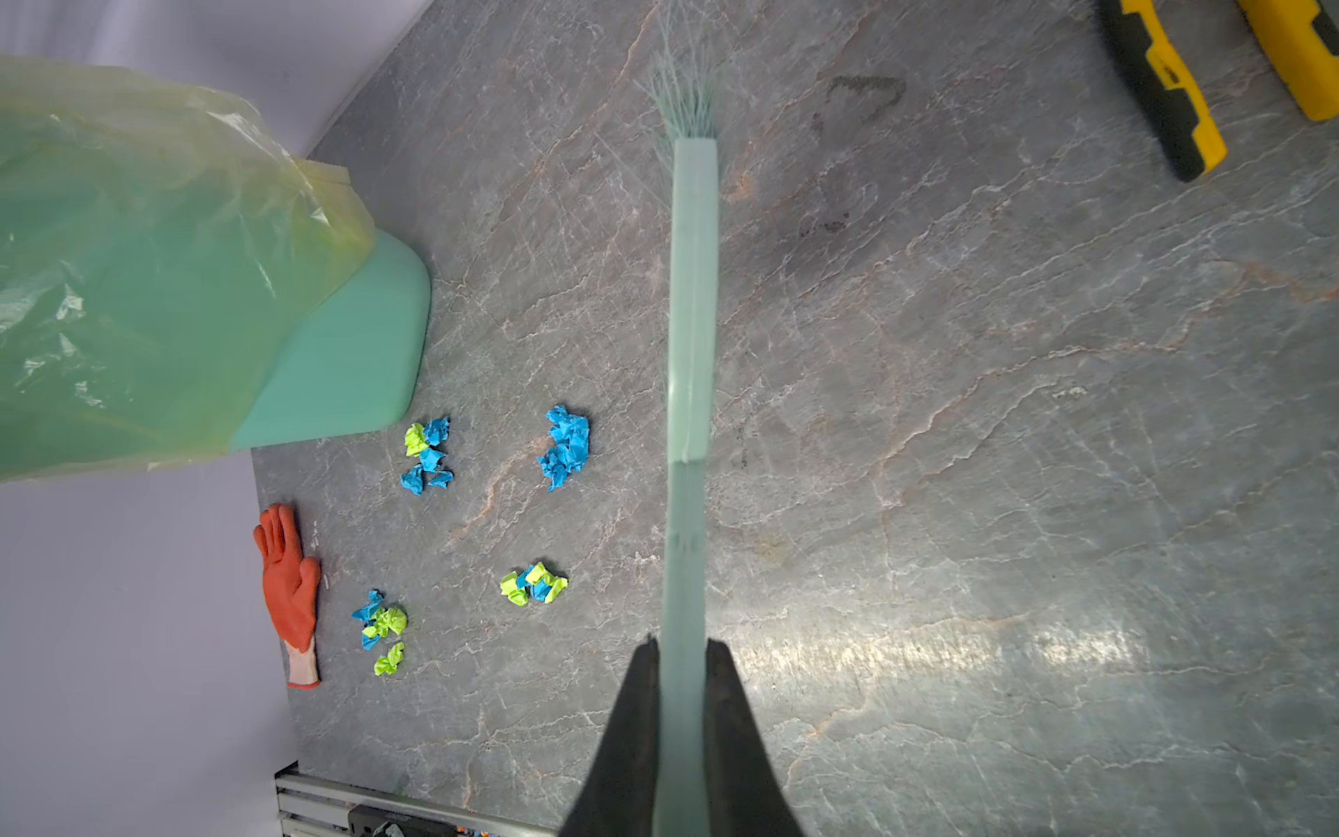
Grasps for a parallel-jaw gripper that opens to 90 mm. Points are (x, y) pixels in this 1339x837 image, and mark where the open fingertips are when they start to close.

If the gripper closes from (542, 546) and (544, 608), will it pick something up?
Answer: Yes

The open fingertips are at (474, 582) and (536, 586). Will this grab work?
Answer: No

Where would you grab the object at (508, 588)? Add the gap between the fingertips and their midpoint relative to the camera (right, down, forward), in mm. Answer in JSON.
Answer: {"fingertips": [[525, 555], [558, 616]], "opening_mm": 55, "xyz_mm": [-113, 141, 390]}

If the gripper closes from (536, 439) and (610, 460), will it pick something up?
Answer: Yes

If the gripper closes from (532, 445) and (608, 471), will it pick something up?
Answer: Yes

